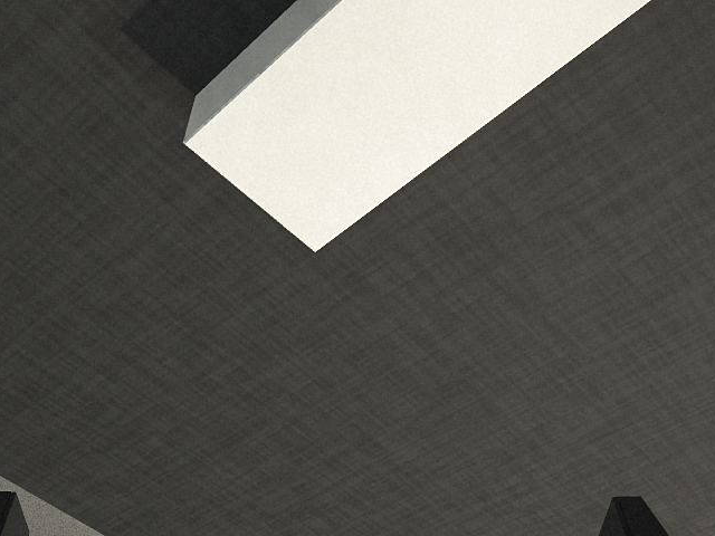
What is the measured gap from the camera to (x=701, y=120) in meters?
0.41

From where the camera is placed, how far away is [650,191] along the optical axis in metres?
0.43

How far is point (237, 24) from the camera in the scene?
37.2cm

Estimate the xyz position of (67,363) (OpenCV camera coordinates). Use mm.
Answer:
(-176, 58, 504)

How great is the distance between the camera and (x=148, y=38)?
37.5cm

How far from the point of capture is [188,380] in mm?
515

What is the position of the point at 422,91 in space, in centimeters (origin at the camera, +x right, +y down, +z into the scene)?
(2.7, -7.3, 34.6)

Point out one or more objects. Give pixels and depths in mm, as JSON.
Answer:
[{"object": "box", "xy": [375, 95], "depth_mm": 347}]

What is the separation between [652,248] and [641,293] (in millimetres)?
32

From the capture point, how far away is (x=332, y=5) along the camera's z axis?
324 millimetres

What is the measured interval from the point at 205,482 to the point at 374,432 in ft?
0.42

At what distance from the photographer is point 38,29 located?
1.218 feet

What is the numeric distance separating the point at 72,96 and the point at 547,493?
0.41m

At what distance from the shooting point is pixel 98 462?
0.56m

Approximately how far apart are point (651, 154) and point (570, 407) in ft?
0.61
